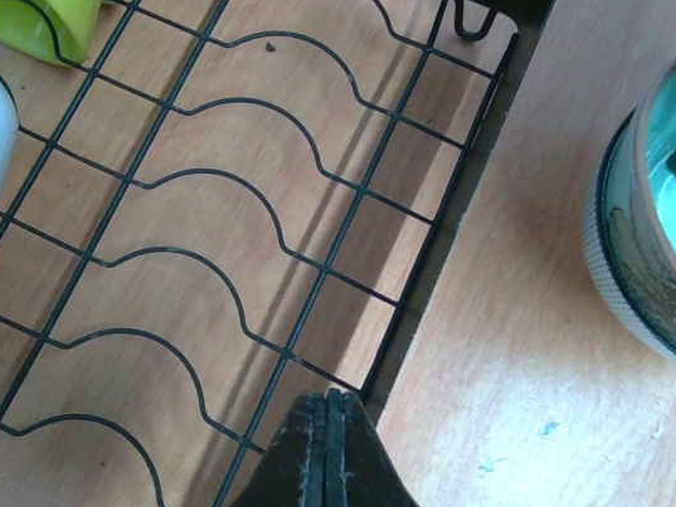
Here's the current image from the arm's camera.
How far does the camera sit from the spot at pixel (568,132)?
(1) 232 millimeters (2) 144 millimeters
(1)
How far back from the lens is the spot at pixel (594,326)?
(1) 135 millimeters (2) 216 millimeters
(2)
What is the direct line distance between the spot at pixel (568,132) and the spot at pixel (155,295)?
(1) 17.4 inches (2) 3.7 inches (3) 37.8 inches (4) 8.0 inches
(4)
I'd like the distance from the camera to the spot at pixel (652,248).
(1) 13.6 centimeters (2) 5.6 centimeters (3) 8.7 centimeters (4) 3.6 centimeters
(1)
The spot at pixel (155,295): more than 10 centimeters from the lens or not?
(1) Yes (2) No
(1)
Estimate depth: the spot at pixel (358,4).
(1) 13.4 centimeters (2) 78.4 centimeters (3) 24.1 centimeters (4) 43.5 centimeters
(3)
